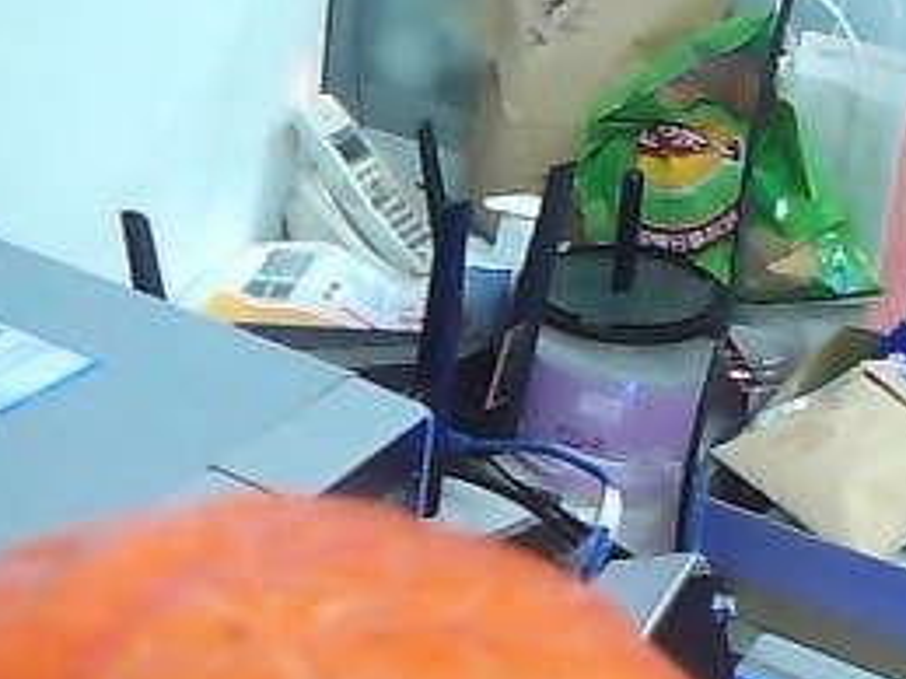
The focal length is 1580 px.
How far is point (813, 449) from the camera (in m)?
0.870
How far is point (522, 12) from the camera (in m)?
1.166
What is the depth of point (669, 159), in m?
1.046
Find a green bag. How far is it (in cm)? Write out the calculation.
Pixel: (673, 124)
Edge pixels: (654, 65), (750, 298)
Size in pixels = √((750 − 654)² + (298 − 65)²) = 252 px
Physical size ≈ 16.9 cm
Depth = focal length × physical size / size in pixels = 1580 × 16.9 / 252 = 106.0 cm
